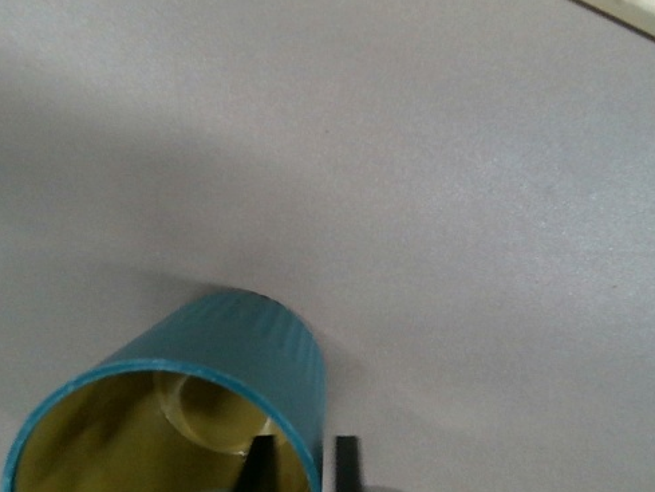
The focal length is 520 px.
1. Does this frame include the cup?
yes
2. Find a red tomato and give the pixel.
No red tomato in view, so I can't say.
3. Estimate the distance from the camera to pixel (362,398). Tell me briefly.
Roughly 8 inches from the viewpoint.
